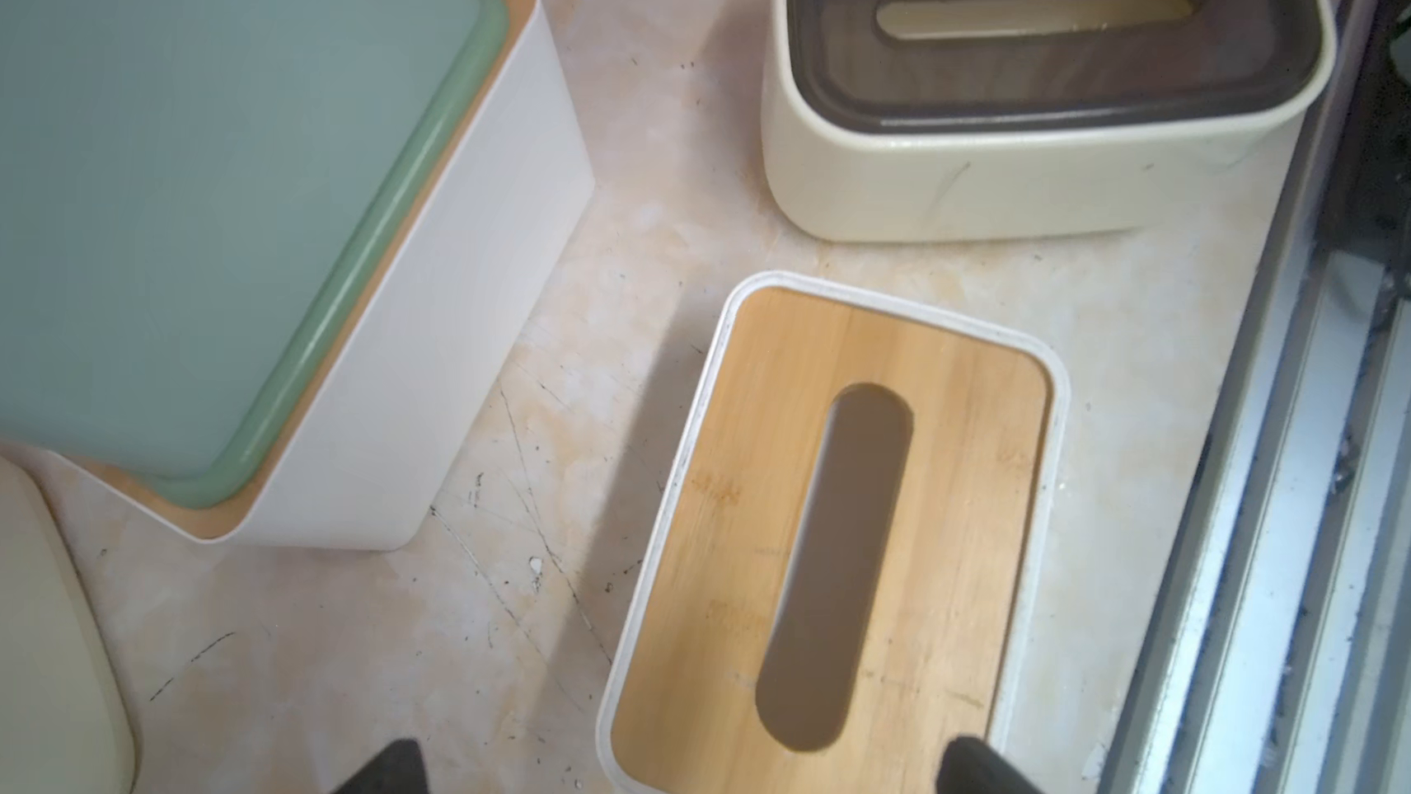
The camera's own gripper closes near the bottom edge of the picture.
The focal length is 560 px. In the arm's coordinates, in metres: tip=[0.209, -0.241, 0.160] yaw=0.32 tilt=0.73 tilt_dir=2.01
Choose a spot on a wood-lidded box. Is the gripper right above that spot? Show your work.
Wood-lidded box: pixel (832, 582)
Going straight down, the gripper lands at: (710, 693)
Offset right in the image ≈ 0.041 m
Offset up in the image ≈ 0.033 m
Image right, in the arm's axes = (cos(yaw), sin(yaw)) = (cos(0.32), sin(0.32)) = (0.949, 0.315)
Image up, in the arm's axes = (-sin(yaw), cos(yaw)) = (-0.315, 0.949)
Move = offset right × image right + offset up × image up = 0.041 × (0.949, 0.315) + 0.033 × (-0.315, 0.949) = (0.029, 0.044) m
Goal = tip + move = (0.209, -0.241) + (0.029, 0.044) = (0.238, -0.197) m
Distance to move = √(0.029² + 0.044²) = 0.053 m
Lined up (within 0.02 m)? 0.053 ≥ 0.02, so no
